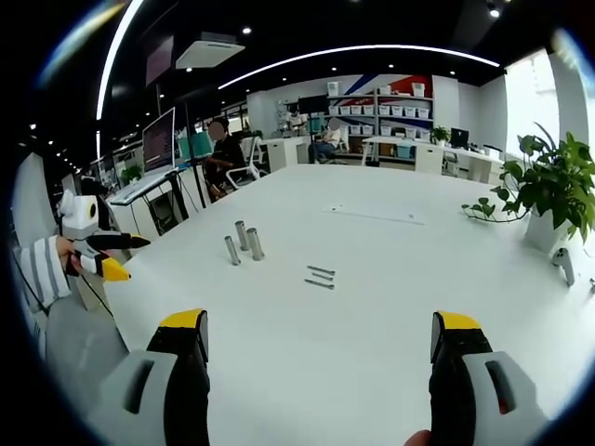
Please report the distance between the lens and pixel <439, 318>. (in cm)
10.7 cm
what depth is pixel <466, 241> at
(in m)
0.360 m
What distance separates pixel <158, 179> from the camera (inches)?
20.7 in
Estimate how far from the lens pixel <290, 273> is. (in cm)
34.1 cm
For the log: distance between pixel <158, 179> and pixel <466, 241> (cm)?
94.0 cm
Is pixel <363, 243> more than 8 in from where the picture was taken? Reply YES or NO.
YES
